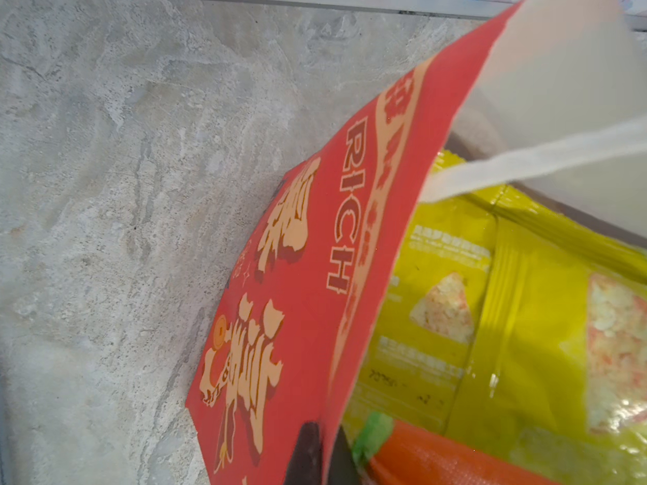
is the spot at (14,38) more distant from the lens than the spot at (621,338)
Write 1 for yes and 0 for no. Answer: 1
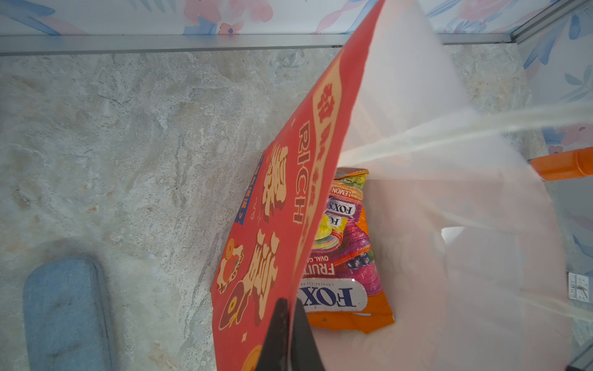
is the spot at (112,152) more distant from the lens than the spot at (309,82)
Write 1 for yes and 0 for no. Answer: 0
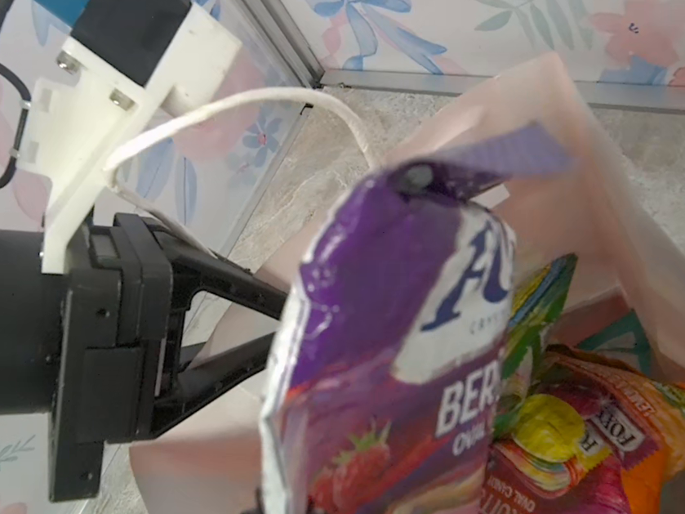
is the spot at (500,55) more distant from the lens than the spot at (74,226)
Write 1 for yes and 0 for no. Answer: 1
